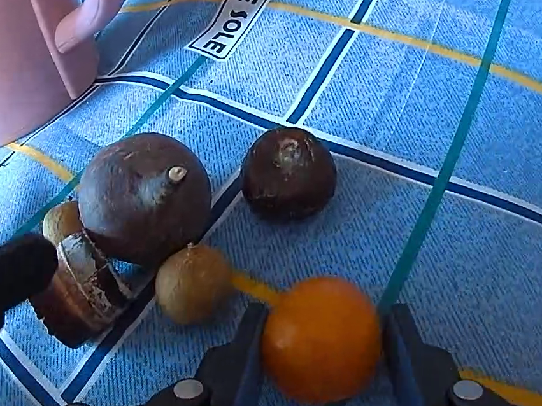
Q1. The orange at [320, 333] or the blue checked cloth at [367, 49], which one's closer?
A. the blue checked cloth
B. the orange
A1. B

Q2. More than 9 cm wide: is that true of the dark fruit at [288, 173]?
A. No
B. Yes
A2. A

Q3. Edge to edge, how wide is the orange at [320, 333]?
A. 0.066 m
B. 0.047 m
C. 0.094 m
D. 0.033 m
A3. D

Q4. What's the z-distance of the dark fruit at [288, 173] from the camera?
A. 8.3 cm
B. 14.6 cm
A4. B

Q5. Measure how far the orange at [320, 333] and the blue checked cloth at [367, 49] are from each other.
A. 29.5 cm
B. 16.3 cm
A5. B

